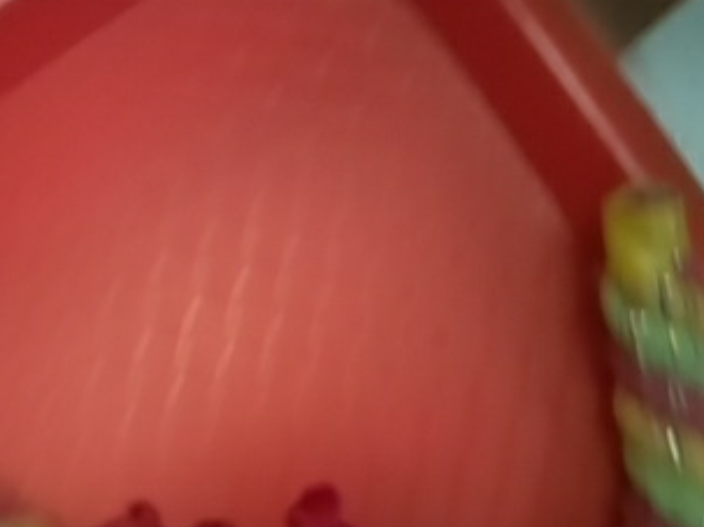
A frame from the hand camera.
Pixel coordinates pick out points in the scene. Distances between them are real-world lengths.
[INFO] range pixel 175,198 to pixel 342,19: 51 mm
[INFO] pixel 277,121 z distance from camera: 165 mm
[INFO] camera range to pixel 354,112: 167 mm
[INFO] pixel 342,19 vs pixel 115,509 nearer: pixel 115,509
